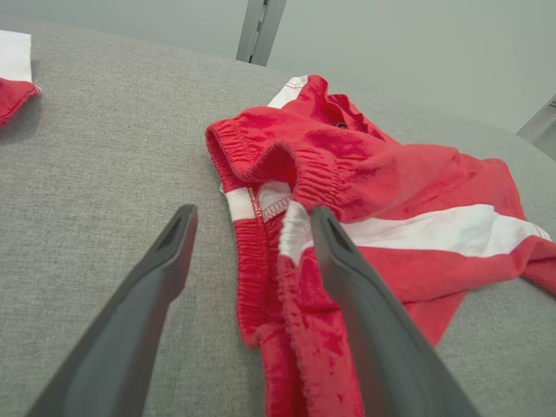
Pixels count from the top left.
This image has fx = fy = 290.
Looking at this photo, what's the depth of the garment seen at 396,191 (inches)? 6.8 in
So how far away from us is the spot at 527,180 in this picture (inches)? 15.5 in
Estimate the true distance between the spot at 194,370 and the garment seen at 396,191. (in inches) 5.6 in
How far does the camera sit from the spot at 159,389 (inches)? 4.4 in
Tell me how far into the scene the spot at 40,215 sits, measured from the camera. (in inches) 5.2 in
